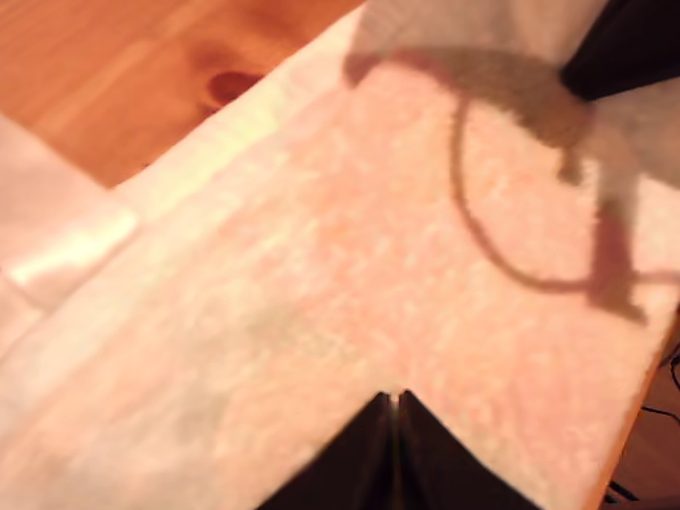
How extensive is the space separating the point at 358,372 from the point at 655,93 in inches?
6.35

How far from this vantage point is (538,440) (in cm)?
15.0

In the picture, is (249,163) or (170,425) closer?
(170,425)

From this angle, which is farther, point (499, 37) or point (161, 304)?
point (499, 37)

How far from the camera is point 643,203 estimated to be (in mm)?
196

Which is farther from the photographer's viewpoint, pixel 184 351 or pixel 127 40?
pixel 127 40

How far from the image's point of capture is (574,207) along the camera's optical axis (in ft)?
0.610

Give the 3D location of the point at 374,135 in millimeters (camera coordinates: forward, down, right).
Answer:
(175, -35, 10)

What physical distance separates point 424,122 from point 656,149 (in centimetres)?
8.9

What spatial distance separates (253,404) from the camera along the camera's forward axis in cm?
12.9

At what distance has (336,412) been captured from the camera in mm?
134

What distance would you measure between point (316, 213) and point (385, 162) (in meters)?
0.030

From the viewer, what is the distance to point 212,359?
0.432 ft

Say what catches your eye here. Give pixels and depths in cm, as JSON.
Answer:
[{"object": "towel", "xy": [338, 286], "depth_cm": 14.7}]

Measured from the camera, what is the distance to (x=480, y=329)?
6.16 inches

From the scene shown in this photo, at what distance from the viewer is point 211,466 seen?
12.3 centimetres

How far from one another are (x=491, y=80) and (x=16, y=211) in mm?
145

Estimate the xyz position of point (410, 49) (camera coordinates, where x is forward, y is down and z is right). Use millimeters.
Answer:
(197, -66, 23)
